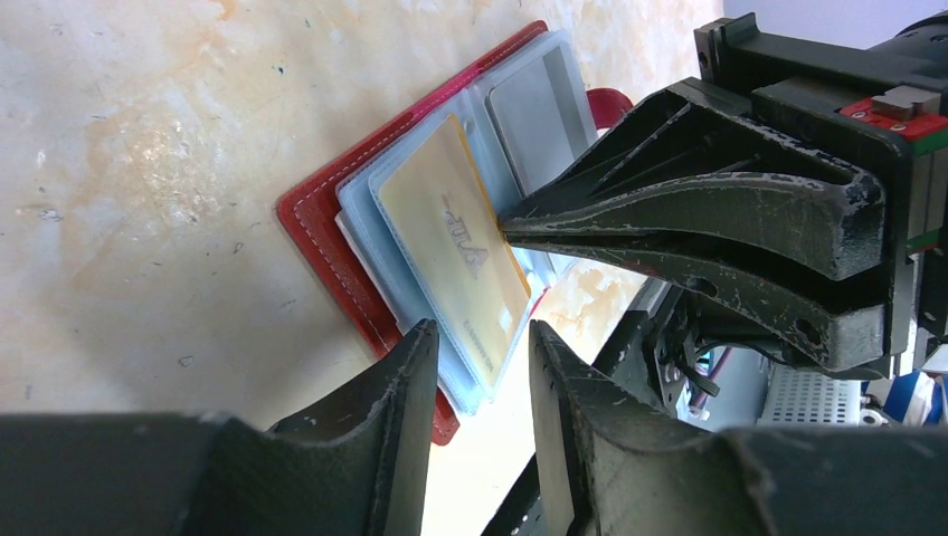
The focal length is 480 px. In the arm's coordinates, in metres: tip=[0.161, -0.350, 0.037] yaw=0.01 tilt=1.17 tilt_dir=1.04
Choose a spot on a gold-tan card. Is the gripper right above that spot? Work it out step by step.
Gold-tan card: pixel (433, 200)
Where the gripper would land: (418, 326)
Error right in the image ≈ -0.006 m (measured parallel to the ground, though from here the point appears right of the landing spot)
Error up in the image ≈ 0.041 m
Image right, in the arm's axes = (cos(yaw), sin(yaw)) = (cos(0.01), sin(0.01)) = (1.000, 0.010)
Image up, in the arm's axes = (-sin(yaw), cos(yaw)) = (-0.010, 1.000)
Move = error right · image right + error up · image up = -0.006 · (1.000, 0.010) + 0.041 · (-0.010, 1.000) = (-0.006, 0.041) m
Goal = tip + move = (0.161, -0.350) + (-0.006, 0.041) = (0.155, -0.309) m
Distance to move = √((-0.006)² + 0.041²) = 0.041 m
Lined up (within 0.02 m)? 0.041 ≥ 0.02, so no
